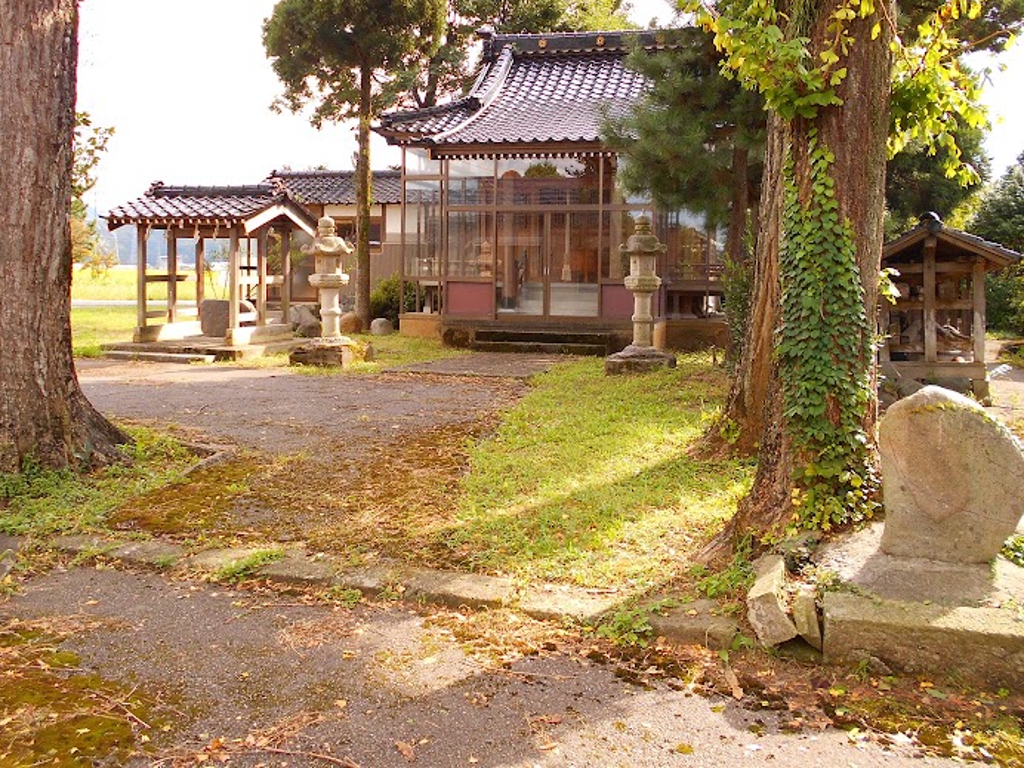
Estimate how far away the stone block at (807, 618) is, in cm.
326.0
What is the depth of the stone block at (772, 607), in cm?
333.0
